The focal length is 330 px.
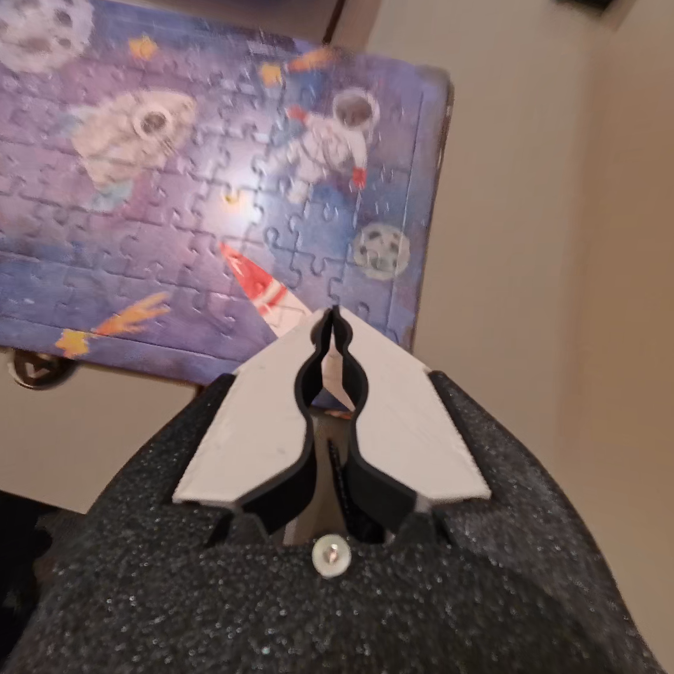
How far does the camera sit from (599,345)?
0.611 feet

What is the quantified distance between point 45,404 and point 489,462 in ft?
0.64

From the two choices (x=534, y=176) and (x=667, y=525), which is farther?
(x=534, y=176)

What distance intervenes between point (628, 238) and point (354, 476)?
0.23m

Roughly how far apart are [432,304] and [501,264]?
48 millimetres

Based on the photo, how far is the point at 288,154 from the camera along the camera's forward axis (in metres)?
0.20

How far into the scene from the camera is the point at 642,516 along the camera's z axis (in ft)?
0.55

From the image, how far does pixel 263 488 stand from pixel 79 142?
224 mm

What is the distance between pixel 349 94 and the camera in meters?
0.21

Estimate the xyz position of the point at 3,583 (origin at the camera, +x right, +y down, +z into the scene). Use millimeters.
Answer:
(-360, 267, 352)

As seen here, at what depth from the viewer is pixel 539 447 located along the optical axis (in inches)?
6.78

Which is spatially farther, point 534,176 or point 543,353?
point 534,176

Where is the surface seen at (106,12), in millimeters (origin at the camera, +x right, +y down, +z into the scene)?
(-141, -198, 207)

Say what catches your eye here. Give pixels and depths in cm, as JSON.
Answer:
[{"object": "red-and-white rocket", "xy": [257, 278], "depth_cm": 17.8}, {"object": "board", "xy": [155, 188], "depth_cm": 18.4}, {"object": "round black fitting", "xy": [37, 365], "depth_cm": 16.2}]

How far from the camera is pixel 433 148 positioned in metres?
0.20

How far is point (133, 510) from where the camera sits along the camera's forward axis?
0.06 metres

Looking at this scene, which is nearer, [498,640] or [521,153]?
[498,640]

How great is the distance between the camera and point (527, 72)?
221 millimetres
